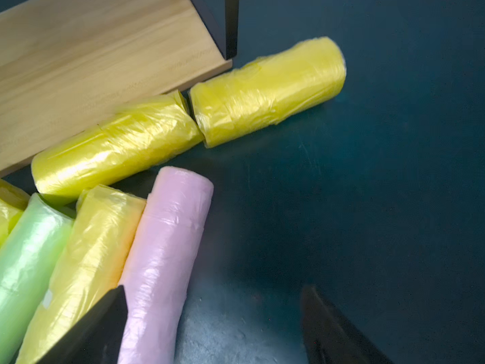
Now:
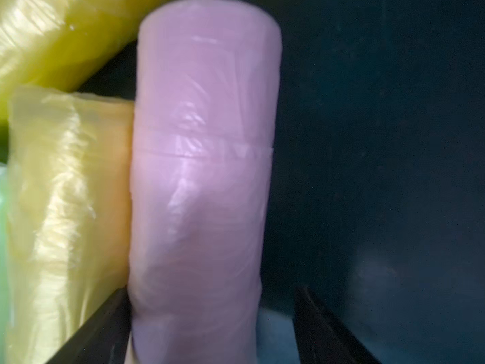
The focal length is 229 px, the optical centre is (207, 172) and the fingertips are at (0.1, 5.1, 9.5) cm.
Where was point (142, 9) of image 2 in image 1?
[153, 163]
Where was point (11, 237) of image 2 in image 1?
[68, 253]
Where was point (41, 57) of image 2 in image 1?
[105, 172]
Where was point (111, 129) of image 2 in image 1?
[135, 209]
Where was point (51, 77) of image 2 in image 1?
[106, 181]
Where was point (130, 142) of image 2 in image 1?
[142, 215]
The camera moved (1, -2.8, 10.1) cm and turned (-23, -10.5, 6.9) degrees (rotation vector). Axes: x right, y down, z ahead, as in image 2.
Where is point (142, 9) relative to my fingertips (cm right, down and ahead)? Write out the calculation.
Same point in image 1: (153, 163)
Lens distortion: small, but non-square pixels can throw off triangulation
Depth ≈ 8.7 cm
Right of the camera ≈ -2.5 cm
Down from the camera ≈ -5.8 cm
Offset = (right, down, depth) - fingertips = (-2.5, -5.8, 8.7) - (0.1, 5.1, 9.5) = (-2.6, -10.9, -0.8) cm
Between the fingers? no
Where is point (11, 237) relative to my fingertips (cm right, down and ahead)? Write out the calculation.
Same point in image 1: (68, 253)
Lens distortion: small
With the camera's turn undone = (68, 253) rotated by (23, 10.5, -6.9) degrees = (131, 167)
Shift in x = 131 - 11 = 120 px
Pixels from centre = 131 - 207 = -76 px
Depth = (focal length * move right - pixels from centre * move ahead) / shift = (229 * 1 - (-76) * 10.1) / 120 = (229 - (-767.6)) / 120 = 996.6 / 120 = 8.3 cm
Right of the camera ≈ -7.2 cm
Down from the camera ≈ 2.2 cm
Offset = (right, down, depth) - fingertips = (-7.2, 2.2, 8.3) - (0.1, 5.1, 9.5) = (-7.3, -2.9, -1.2) cm
Between the fingers? no
